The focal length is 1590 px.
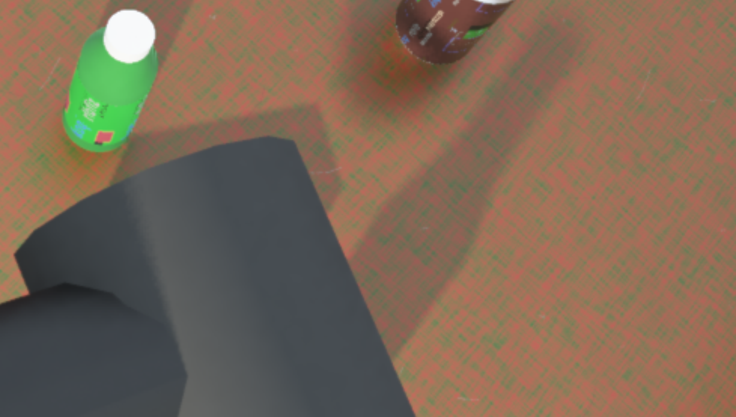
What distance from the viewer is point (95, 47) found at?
1.019 m

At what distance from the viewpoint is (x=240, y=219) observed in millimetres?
477

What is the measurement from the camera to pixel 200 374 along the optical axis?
0.464 m

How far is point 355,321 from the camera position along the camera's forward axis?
49.3 centimetres

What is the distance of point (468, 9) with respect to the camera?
113.6 cm

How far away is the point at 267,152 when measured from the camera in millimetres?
495

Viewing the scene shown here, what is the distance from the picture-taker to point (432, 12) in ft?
3.822

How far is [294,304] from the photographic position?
476mm
